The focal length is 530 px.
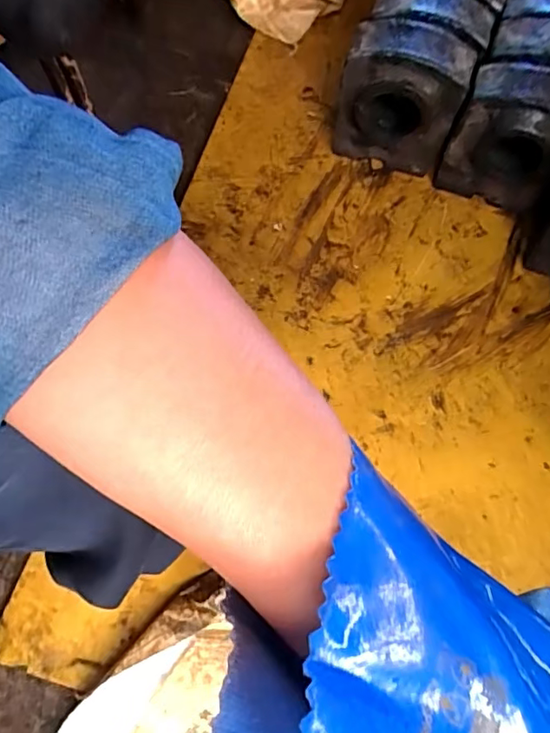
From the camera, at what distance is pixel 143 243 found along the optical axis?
0.484 feet

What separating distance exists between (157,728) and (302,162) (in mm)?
768

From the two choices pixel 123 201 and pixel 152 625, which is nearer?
pixel 123 201

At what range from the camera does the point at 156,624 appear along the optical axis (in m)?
0.60

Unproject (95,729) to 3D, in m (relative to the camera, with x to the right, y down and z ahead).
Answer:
(-0.195, 0.394, 0.574)

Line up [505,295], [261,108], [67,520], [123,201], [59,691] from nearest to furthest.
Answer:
1. [123,201]
2. [67,520]
3. [59,691]
4. [505,295]
5. [261,108]

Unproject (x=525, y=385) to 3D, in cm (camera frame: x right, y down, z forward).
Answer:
(33.1, 2.6, 69.9)

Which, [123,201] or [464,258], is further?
[464,258]

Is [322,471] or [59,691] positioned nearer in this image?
[322,471]

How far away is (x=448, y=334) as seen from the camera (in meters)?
0.72

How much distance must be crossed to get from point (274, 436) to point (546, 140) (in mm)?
621

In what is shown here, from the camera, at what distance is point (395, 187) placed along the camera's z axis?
77.9 cm

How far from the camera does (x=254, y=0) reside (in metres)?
0.90

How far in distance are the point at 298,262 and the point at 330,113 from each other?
252 millimetres

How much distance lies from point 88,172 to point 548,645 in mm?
210

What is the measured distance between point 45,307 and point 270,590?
0.10m

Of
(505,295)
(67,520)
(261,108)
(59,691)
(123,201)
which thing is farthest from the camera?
(261,108)

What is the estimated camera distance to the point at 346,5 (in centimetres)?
83.3

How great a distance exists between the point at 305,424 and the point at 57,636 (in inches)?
23.24

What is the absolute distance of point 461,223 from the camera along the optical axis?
2.508 feet

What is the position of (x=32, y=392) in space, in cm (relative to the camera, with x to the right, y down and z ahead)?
(-7.1, 0.8, 15.5)

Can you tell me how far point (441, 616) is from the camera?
15.4cm

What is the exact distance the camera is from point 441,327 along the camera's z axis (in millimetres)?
726
